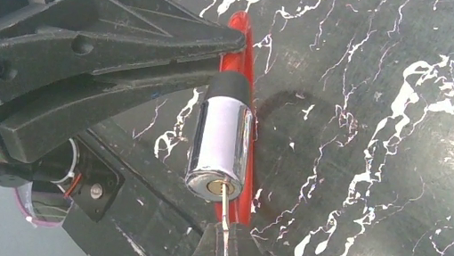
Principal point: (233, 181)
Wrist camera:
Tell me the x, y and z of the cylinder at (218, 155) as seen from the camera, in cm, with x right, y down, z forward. [-0.6, -1.0, 15.2]
